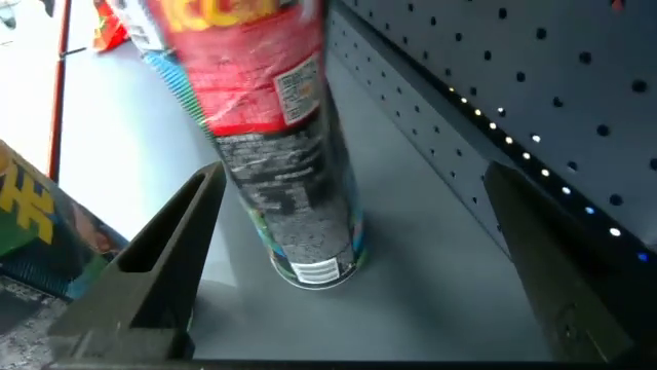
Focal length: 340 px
Who's closer to the camera, point (197,184) or point (326,288)?
=> point (197,184)
So how far away from us is point (164,270) in this picture? Roughly is fine.
=> 8cm
How far is point (164,270) to point (258,327)? Roughly is fine.
=> 15cm
